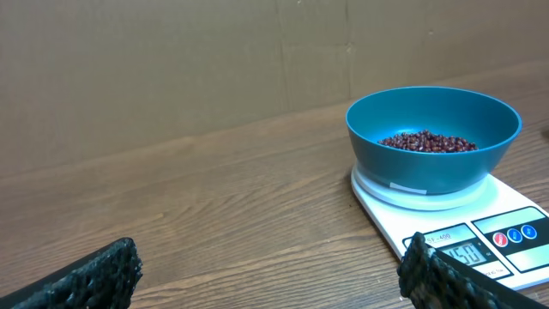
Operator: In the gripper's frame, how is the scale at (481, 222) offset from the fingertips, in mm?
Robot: 203 right; 107 down; 145 forward
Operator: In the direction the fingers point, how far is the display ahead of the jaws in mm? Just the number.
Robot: 116
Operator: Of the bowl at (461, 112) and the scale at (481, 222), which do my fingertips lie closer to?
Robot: scale
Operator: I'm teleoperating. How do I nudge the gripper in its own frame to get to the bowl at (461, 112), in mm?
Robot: 233 right; 32 down; 264 forward
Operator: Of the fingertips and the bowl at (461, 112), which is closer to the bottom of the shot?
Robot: the fingertips
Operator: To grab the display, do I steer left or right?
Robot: right
